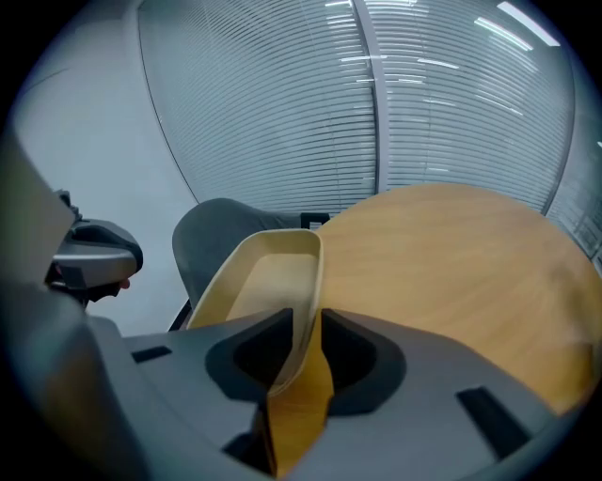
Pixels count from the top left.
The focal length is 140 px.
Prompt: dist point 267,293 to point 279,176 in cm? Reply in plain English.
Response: Close to 56.6 cm.

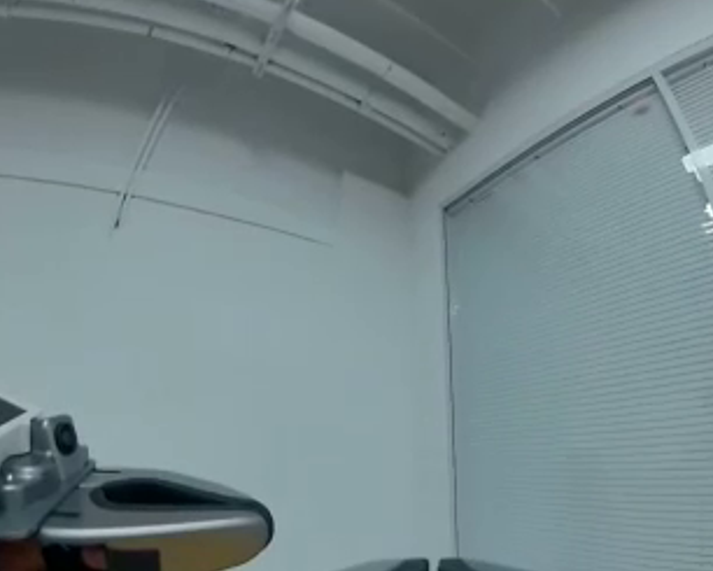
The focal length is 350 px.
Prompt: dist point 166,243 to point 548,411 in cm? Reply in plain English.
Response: Close to 152.2 cm.

